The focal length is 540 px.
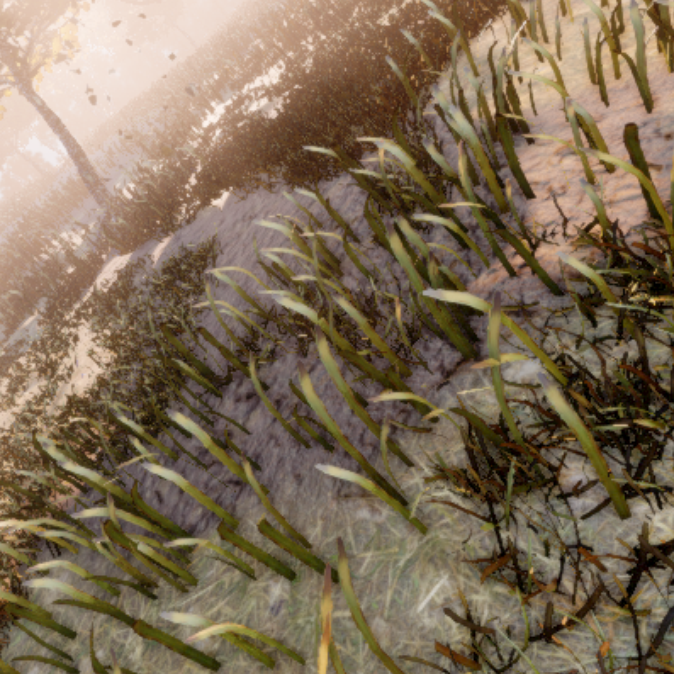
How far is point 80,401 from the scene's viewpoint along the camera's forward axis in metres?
8.76

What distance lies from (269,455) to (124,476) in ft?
8.31

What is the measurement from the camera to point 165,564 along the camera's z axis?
4.20 m

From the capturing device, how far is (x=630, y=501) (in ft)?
9.27

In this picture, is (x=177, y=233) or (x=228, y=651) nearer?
(x=228, y=651)

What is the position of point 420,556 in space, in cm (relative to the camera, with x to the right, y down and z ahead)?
(42, 116, 329)

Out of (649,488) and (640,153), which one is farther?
(640,153)

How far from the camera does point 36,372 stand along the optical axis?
1266cm

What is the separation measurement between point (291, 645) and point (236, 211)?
8526 millimetres

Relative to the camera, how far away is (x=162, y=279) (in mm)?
10126

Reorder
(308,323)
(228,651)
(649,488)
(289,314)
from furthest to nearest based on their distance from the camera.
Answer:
(289,314), (308,323), (228,651), (649,488)

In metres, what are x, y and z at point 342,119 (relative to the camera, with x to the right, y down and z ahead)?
(0.07, -3.70, 8.85)

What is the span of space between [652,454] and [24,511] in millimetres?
7962

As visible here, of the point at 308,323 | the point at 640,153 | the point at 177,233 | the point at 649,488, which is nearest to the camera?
the point at 649,488

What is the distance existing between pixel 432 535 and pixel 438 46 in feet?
25.5

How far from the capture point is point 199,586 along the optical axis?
14.1 feet

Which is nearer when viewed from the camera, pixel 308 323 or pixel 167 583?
pixel 167 583

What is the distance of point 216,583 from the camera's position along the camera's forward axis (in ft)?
13.8

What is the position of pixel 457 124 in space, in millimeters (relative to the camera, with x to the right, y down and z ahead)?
(1085, -1972, 4967)

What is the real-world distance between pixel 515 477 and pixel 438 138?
4833 millimetres

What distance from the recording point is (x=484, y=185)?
540 centimetres

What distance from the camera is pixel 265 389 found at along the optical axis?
546 cm

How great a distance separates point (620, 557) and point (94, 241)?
1936 centimetres
